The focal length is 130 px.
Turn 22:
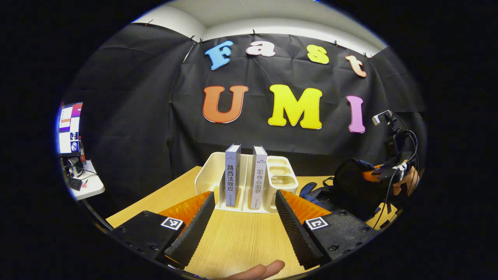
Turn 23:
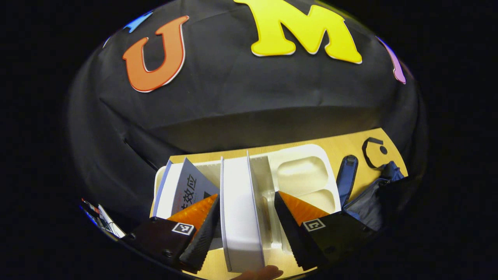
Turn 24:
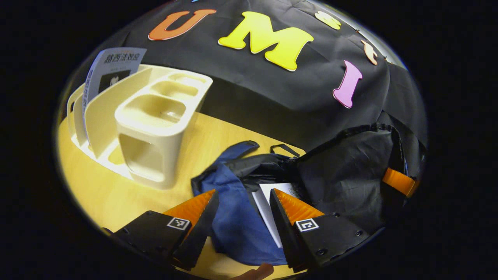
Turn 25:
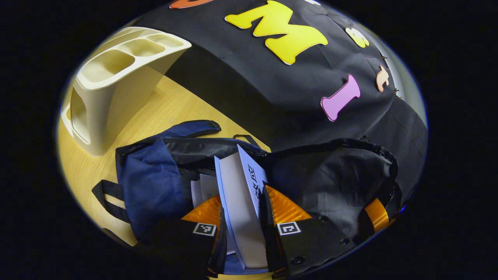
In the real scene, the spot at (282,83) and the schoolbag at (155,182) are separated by 49 centimeters, point to point.
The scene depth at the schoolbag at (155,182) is 15 centimeters.
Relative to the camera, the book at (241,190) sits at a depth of 12 centimeters.
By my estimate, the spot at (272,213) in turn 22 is 34 centimeters from the camera.
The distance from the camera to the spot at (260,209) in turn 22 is 37 centimeters.
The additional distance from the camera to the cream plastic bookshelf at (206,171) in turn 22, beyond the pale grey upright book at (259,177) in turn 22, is 8 centimeters.
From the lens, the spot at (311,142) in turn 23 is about 42 centimeters away.
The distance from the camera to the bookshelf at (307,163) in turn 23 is 19 centimeters.
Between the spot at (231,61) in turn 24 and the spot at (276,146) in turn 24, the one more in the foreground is the spot at (231,61) in turn 24.
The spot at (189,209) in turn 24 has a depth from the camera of 9 centimeters.
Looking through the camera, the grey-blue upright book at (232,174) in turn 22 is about 34 centimeters away.
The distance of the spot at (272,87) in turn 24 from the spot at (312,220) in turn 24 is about 45 centimeters.
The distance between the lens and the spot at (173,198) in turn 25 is 16 centimeters.
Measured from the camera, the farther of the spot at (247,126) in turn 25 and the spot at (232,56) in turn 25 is the spot at (247,126) in turn 25.
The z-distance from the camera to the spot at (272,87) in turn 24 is 41 centimeters.
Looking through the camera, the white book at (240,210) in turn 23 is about 10 centimeters away.
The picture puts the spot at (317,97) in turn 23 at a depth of 29 centimeters.
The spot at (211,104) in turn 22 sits 72 centimeters from the camera.
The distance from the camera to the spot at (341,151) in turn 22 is 62 centimeters.
